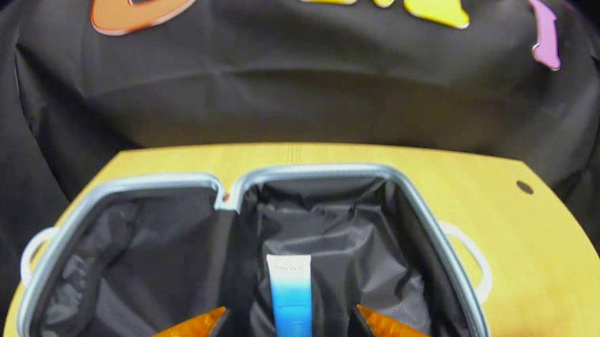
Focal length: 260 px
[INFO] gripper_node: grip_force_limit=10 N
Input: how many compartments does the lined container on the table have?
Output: The container has two compartments.
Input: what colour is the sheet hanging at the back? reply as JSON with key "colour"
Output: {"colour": "black"}
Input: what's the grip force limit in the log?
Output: 10 N
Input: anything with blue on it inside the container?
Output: Yes, a blue and white item
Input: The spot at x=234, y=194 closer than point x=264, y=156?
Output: Yes.
